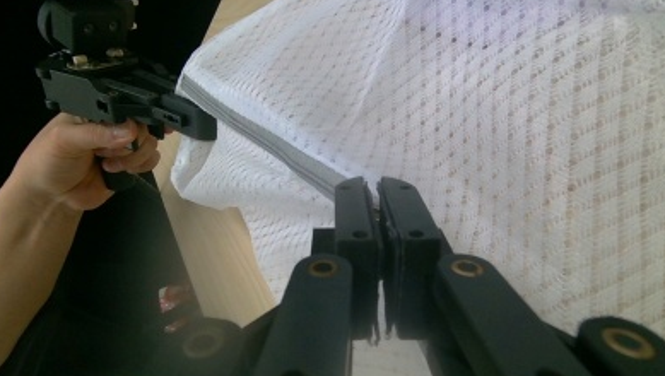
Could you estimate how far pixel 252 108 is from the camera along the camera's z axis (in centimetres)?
17.7

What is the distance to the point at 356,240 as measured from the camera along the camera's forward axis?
2.99 inches

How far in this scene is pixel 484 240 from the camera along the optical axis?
13.2 cm

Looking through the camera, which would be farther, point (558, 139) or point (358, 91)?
point (358, 91)

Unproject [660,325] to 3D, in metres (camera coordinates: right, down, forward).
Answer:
(0.088, 0.037, 0.097)

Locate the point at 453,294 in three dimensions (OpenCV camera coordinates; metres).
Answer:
(0.020, 0.018, 0.061)

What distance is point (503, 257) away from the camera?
5.01 inches

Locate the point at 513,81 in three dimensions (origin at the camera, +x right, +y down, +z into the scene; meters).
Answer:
(0.064, -0.038, 0.129)

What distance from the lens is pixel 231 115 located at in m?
0.19

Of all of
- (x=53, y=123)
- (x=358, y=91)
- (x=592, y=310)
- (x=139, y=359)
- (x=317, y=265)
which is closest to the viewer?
(x=317, y=265)

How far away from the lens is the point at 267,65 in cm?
18.3

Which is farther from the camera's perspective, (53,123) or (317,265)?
(53,123)

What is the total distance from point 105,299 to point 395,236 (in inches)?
22.20

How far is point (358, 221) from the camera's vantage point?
0.273ft

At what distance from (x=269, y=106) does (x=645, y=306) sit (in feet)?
0.51

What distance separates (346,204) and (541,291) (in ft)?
0.25

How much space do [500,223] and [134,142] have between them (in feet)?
0.73

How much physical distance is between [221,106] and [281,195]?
55 millimetres

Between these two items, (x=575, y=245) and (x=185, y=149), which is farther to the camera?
(x=185, y=149)

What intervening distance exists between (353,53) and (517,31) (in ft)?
0.23

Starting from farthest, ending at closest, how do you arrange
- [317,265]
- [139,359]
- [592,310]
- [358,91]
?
[139,359] → [358,91] → [592,310] → [317,265]

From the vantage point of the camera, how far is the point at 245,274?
0.869 ft

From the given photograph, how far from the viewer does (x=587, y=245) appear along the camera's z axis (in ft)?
0.36
